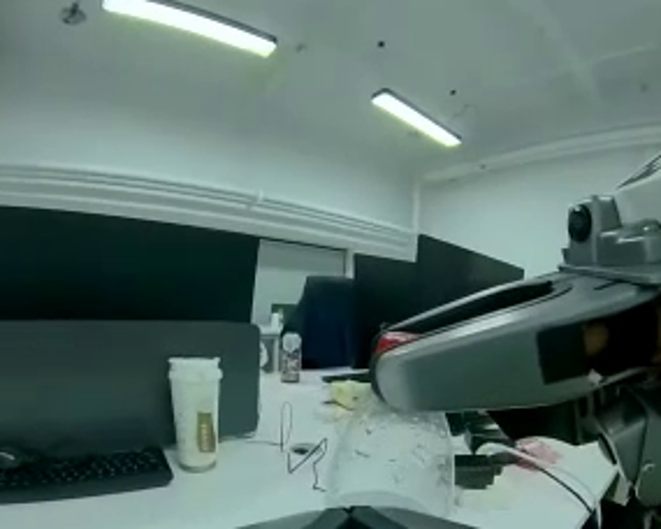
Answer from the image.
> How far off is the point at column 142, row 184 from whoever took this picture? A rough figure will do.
286 cm
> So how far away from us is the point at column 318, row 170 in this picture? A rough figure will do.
402 cm
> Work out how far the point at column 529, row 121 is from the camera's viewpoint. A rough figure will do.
364 cm
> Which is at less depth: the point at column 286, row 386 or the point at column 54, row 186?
the point at column 286, row 386
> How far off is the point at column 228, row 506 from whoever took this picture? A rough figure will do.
41 cm
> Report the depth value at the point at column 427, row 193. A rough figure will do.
477 cm
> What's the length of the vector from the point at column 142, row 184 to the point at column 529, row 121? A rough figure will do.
399 cm
